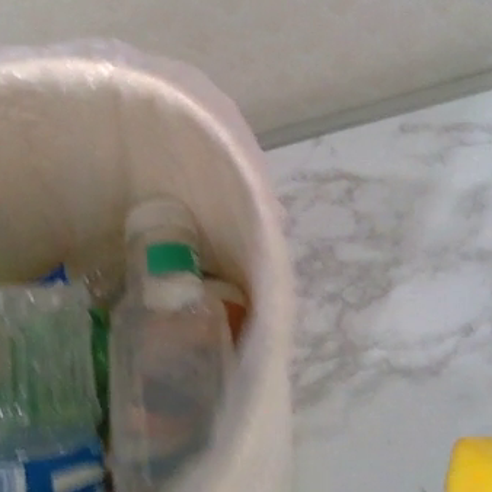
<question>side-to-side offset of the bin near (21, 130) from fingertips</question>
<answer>9.6 centimeters left</answer>
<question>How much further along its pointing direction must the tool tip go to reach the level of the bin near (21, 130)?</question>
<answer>approx. 23.6 centimeters</answer>
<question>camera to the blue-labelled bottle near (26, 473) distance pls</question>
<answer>approx. 23.3 centimeters</answer>
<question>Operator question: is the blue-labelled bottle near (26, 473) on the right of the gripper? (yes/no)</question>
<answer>no</answer>
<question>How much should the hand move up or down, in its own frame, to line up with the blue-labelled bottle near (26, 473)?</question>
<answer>11.1 centimeters down</answer>
